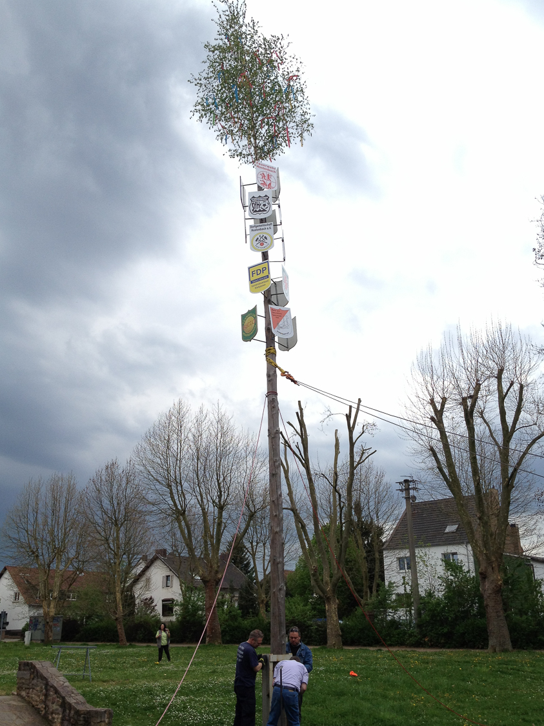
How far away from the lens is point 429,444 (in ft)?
76.3

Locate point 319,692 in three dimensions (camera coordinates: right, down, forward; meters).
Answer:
(0.99, 6.83, 12.21)

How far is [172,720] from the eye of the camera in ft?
33.3

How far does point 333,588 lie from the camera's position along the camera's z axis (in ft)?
80.5

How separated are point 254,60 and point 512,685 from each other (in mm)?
15499

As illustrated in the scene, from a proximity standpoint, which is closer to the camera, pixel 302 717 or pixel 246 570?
pixel 302 717

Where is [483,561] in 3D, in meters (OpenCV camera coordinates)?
(7.84, 7.39, 21.87)

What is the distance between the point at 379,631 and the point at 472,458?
1278 centimetres

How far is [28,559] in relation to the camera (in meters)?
39.5

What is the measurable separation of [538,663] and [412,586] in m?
12.6

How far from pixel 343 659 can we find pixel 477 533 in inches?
309

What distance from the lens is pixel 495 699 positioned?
1188 centimetres

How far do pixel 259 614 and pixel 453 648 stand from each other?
18035 mm

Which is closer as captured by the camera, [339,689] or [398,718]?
[398,718]

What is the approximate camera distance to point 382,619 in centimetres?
3074

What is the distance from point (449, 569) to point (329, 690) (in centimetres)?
1807

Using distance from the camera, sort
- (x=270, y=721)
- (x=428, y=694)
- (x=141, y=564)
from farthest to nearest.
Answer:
(x=141, y=564)
(x=428, y=694)
(x=270, y=721)

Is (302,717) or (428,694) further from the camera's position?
(428,694)

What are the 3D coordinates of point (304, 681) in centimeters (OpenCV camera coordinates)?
(47, 456, 845)

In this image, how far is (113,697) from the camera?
1183cm

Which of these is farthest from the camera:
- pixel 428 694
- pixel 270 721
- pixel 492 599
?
pixel 492 599

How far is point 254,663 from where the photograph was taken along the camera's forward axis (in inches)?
345

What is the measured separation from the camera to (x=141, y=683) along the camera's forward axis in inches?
560
